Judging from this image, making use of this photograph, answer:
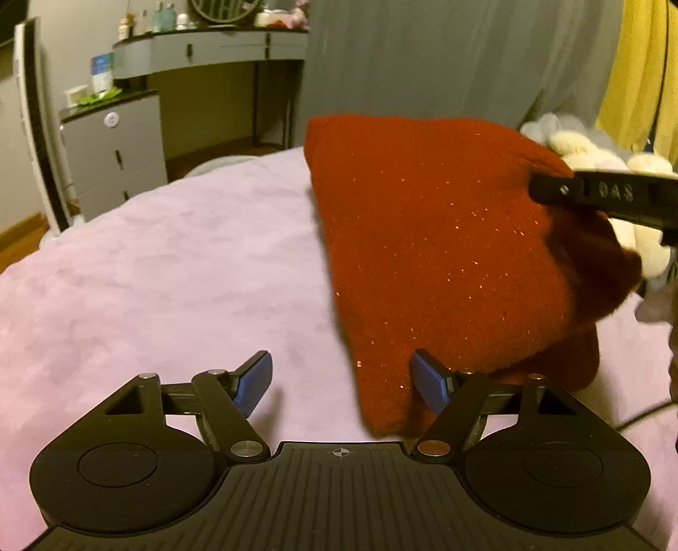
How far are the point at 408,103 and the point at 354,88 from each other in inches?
10.69

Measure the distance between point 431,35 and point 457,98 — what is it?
10.45 inches

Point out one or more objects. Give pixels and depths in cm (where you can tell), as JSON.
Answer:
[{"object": "pink blanket", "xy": [170, 276], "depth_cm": 26.0}, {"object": "small red knit garment", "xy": [441, 254]}]

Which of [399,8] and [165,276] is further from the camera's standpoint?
[399,8]

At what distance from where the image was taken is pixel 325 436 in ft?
0.573

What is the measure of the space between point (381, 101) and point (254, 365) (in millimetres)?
1298

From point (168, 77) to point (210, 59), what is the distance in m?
0.372

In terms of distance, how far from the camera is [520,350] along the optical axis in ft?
0.500

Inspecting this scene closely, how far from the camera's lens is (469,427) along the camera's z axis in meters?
0.068

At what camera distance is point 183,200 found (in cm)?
35.6

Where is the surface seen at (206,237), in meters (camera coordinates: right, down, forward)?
(-0.136, -0.041, 0.305)

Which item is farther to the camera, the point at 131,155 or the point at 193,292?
the point at 131,155

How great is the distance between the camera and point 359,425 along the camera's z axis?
7.19 inches

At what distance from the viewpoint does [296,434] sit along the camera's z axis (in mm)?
173

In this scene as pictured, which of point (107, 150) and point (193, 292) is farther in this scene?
point (107, 150)

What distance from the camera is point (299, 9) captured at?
45.26 inches

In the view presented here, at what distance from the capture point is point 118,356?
0.193 meters

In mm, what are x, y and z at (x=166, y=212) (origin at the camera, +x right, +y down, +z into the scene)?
(-206, -79, 334)
